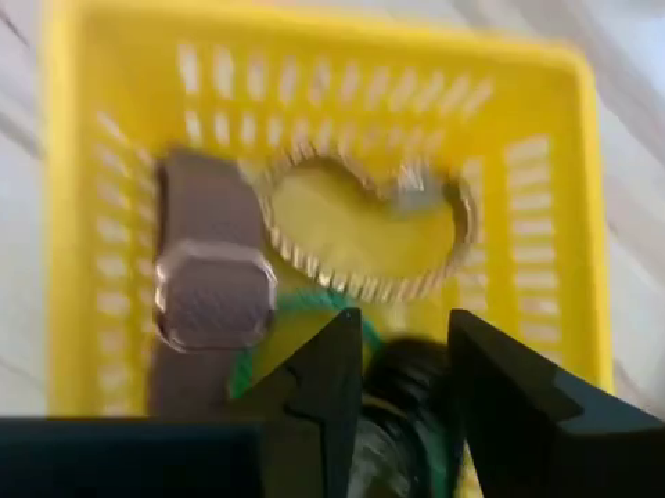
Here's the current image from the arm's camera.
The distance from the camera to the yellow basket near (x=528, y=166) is 12.0 cm.
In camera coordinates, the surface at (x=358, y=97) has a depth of 11.5 cm.
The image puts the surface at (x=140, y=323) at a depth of 10.1 cm.
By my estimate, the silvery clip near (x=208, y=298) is 9.6 cm from the camera.
